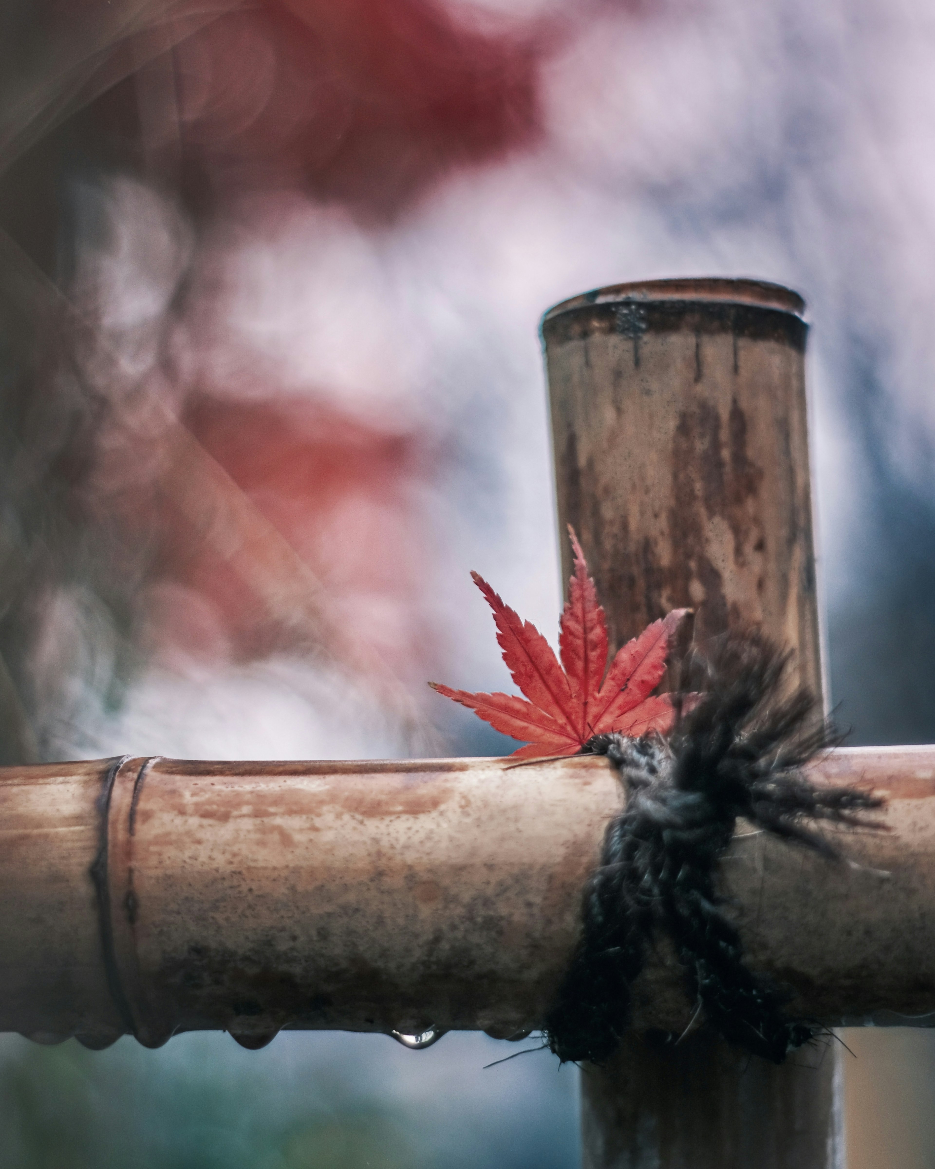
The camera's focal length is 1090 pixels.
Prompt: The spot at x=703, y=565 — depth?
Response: 284 millimetres

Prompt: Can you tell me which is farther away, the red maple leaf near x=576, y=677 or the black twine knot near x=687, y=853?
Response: the red maple leaf

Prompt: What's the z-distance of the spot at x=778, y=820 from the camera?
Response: 211 millimetres

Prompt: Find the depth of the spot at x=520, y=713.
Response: 259 millimetres

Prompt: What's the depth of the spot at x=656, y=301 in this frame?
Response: 285 millimetres

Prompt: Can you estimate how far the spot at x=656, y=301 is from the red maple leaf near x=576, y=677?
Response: 103 millimetres

